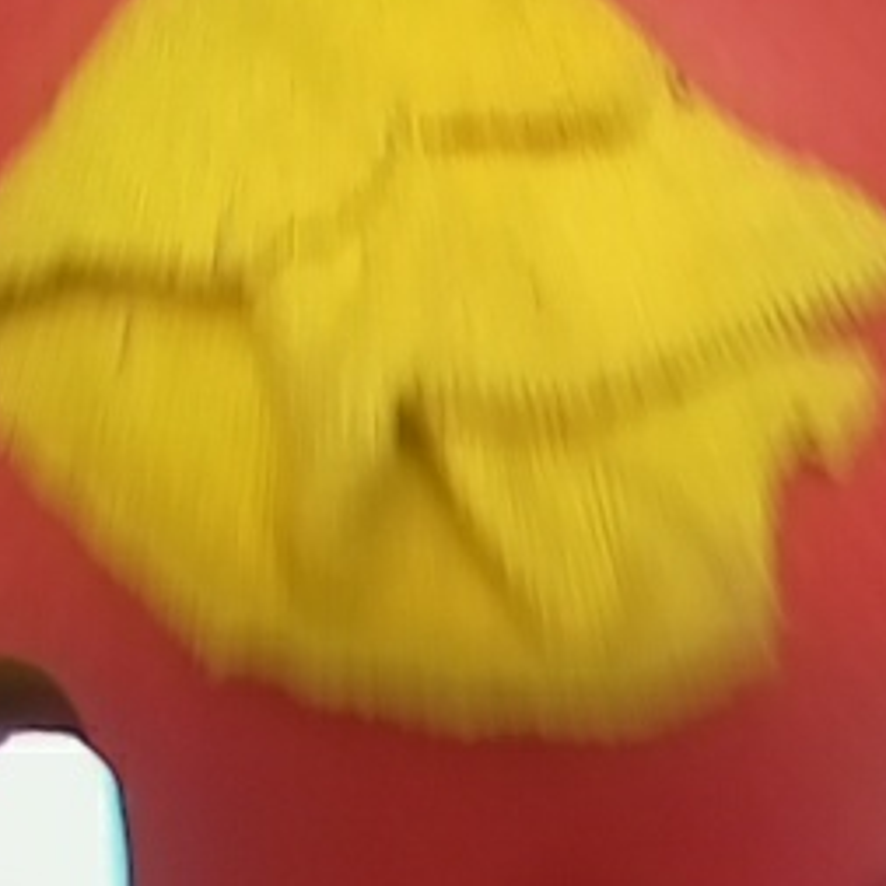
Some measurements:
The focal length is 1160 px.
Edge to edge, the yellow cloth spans 13.7 cm.
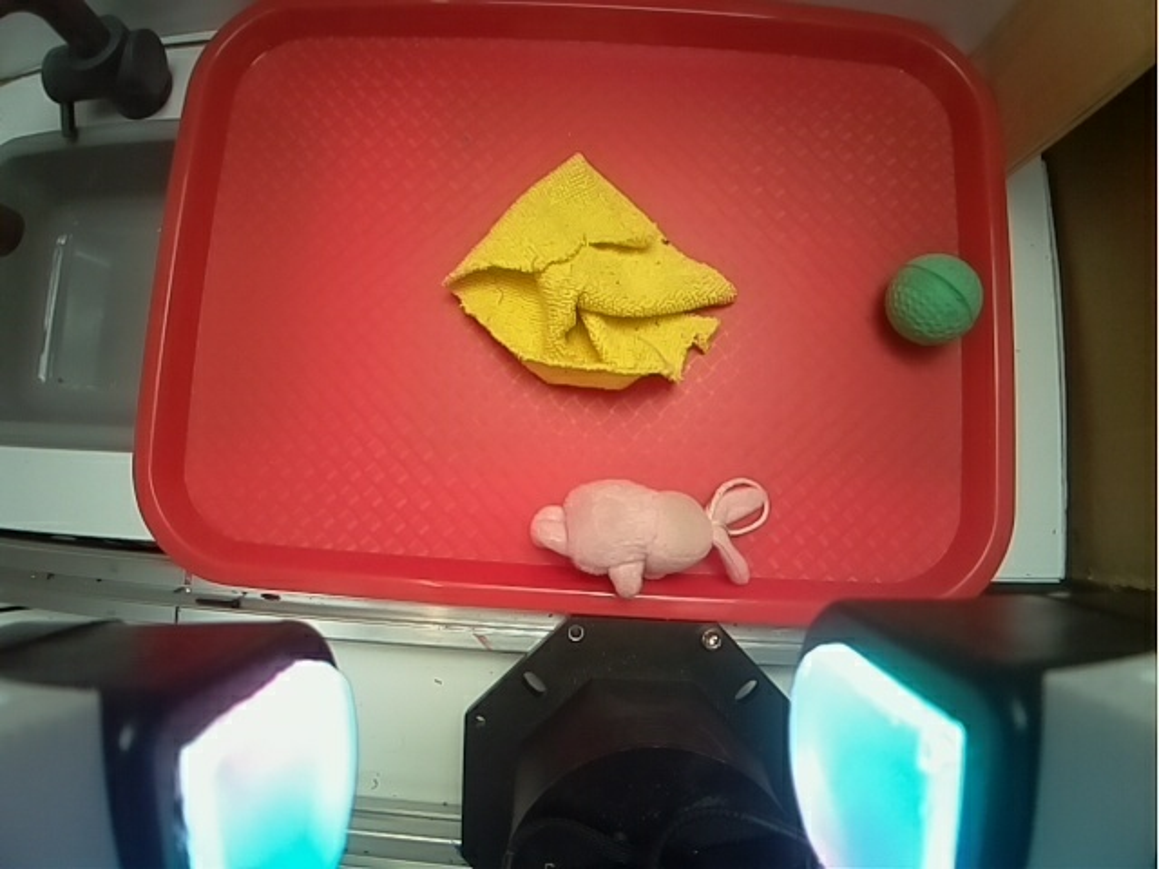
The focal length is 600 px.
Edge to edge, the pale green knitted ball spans 4.2 cm.
